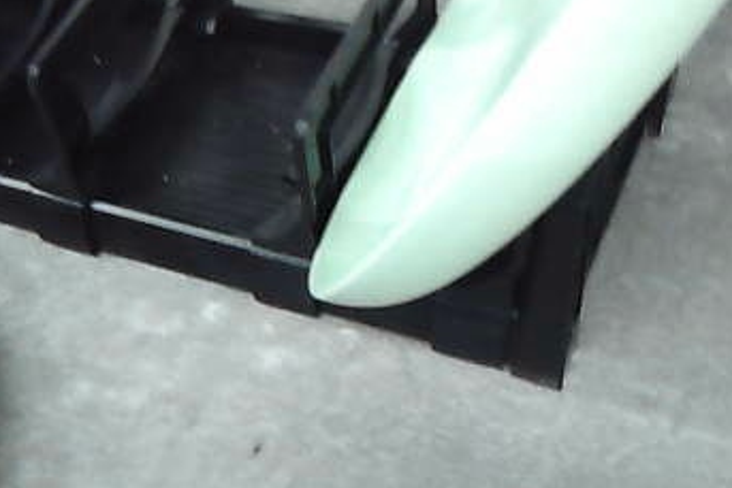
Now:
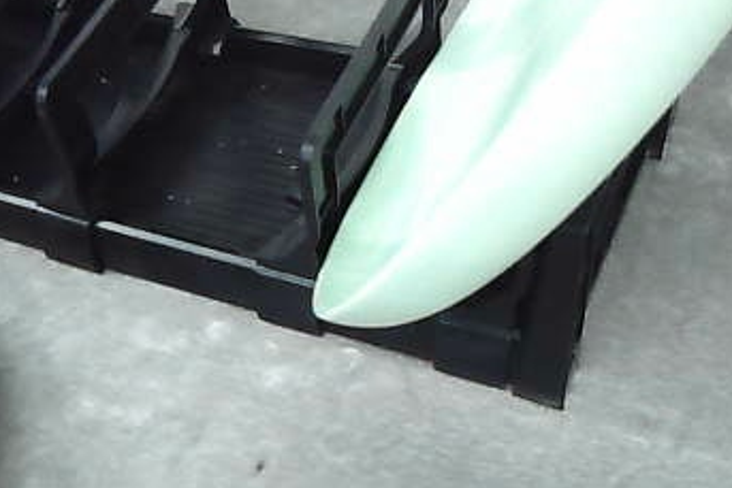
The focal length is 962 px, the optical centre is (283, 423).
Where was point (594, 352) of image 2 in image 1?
[592, 332]
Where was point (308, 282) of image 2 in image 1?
[304, 262]
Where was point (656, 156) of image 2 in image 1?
[654, 133]
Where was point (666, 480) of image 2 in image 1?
[666, 460]
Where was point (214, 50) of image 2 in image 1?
[208, 28]
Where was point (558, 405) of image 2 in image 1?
[556, 385]
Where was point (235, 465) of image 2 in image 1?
[233, 448]
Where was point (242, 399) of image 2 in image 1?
[239, 381]
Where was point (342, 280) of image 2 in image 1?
[338, 259]
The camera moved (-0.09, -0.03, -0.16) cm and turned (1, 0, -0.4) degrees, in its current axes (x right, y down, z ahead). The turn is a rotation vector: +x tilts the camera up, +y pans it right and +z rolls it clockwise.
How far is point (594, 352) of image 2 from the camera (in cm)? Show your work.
In image 1: (592, 332)
Lens distortion: small
Without the rotation = (592, 332) rotated by (-1, 0, 0.4) degrees = (592, 351)
Disparity in x = 592 − 594 = -2 px, too small to triangulate
Depth by eye ≈ 29.5 cm
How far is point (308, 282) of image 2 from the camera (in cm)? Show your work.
In image 1: (304, 262)
Lens distortion: small
Without the rotation = (304, 262) rotated by (-1, 0, 0.4) degrees = (305, 279)
Disparity in x = 305 − 308 = -3 px, too small to triangulate
Depth by eye ≈ 29.8 cm
